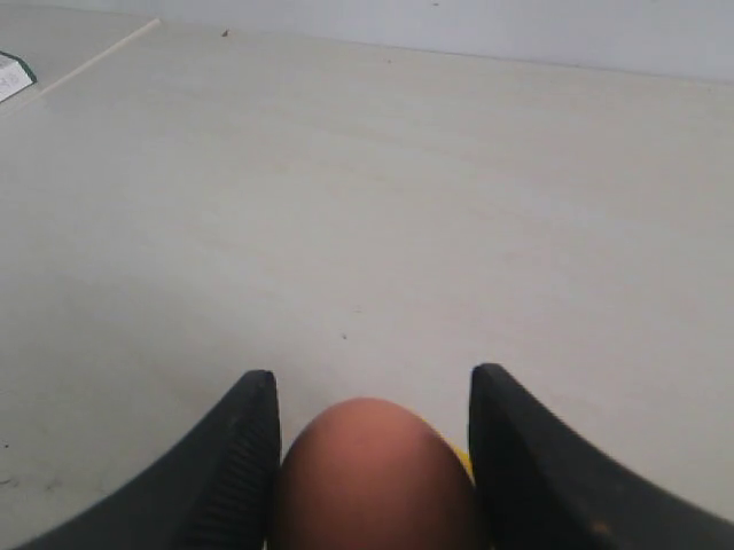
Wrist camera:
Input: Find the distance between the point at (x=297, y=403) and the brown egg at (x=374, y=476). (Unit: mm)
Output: 19 millimeters
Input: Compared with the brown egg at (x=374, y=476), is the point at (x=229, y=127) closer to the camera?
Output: no
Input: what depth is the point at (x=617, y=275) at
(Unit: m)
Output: I'd say 0.233 meters.
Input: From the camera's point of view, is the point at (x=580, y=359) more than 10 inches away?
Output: no
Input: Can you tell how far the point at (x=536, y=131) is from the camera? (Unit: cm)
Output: About 31.3 centimeters from the camera.
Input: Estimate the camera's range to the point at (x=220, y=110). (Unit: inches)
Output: It's about 16.6 inches away.
